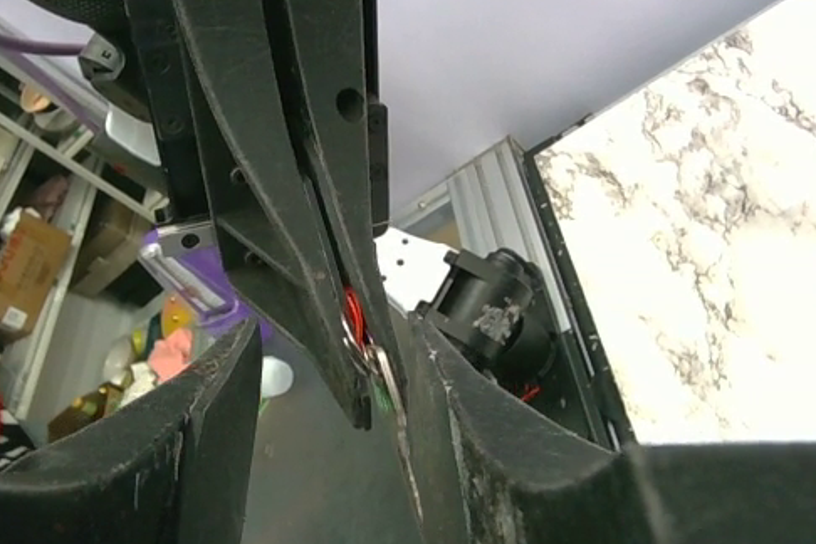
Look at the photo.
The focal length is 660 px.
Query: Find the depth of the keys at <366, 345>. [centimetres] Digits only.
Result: 16.6
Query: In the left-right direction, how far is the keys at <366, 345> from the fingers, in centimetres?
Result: right by 0.8
